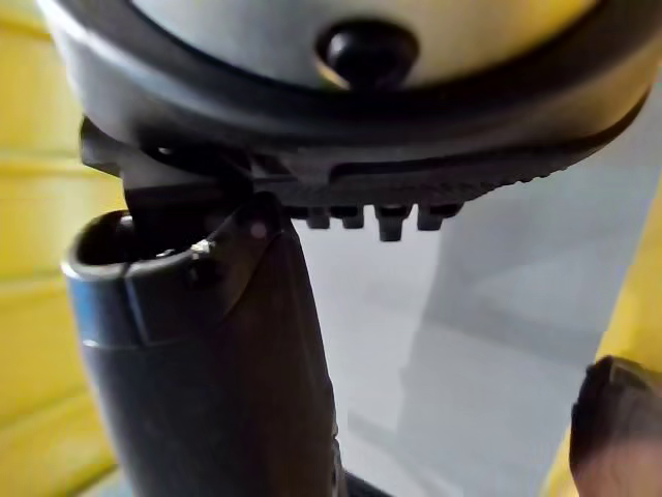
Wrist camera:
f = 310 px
extra depth of pixel column 453, row 206 over pixel column 127, row 325: 0.063 m
pixel column 634, row 372 or pixel column 140, row 395 in front: pixel column 140, row 395
measured depth of pixel column 159, row 433: 0.065 m
